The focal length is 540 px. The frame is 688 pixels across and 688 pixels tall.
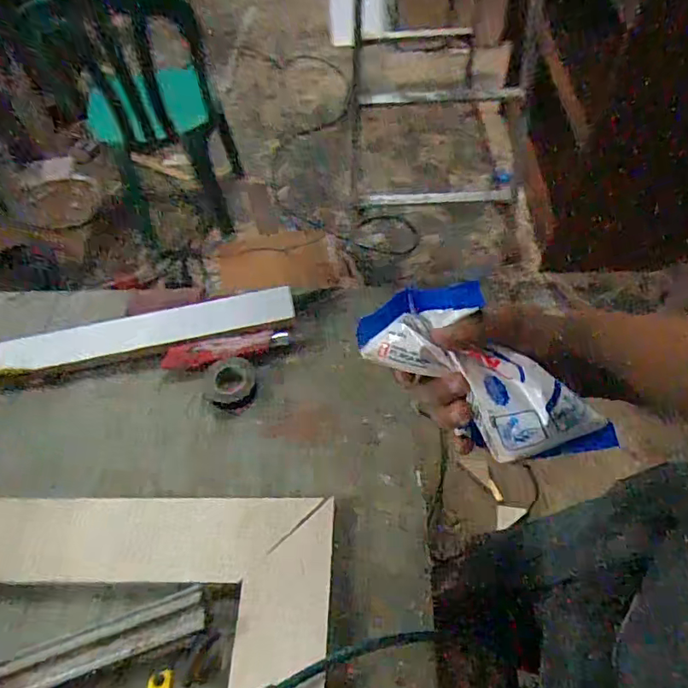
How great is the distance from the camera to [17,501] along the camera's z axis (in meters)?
0.540

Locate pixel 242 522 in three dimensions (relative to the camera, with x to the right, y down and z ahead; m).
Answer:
(-0.099, 0.175, 0.524)

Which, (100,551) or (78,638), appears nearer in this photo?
(78,638)

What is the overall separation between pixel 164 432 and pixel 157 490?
0.069m

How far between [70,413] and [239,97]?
1.271 ft

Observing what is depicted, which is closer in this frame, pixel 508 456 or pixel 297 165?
pixel 508 456

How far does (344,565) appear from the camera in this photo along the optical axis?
50.1 centimetres

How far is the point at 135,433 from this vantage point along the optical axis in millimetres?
588

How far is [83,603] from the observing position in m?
0.499

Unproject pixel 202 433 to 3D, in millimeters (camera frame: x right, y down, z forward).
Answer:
(-156, 98, 589)

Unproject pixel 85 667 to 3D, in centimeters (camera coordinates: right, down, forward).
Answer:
(-21.5, 26.9, 44.5)

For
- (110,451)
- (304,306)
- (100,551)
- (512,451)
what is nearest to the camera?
(512,451)

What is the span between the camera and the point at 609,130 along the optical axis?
1.091 feet

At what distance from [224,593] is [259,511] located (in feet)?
0.261

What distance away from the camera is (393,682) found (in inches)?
17.61

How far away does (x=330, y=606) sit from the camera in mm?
476

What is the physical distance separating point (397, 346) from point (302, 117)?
321 mm

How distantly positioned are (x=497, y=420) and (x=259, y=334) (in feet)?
1.174

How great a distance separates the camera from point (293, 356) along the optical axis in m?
0.634

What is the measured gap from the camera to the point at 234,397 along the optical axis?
0.611 m

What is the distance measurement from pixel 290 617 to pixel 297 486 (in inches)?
4.82

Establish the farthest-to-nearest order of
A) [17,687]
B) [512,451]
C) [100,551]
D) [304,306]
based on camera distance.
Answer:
[304,306] → [100,551] → [17,687] → [512,451]
